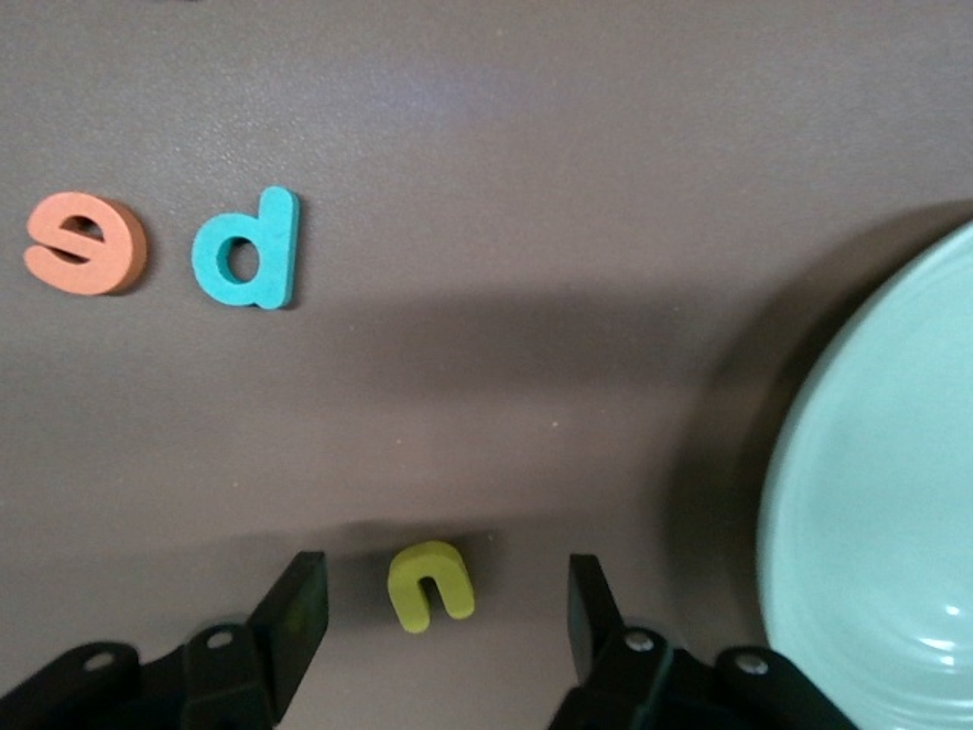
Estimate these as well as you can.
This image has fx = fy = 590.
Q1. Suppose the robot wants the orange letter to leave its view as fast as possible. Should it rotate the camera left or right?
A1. right

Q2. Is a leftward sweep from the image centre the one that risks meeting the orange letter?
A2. yes

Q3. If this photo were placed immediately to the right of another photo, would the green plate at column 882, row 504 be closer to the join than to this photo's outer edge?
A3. no

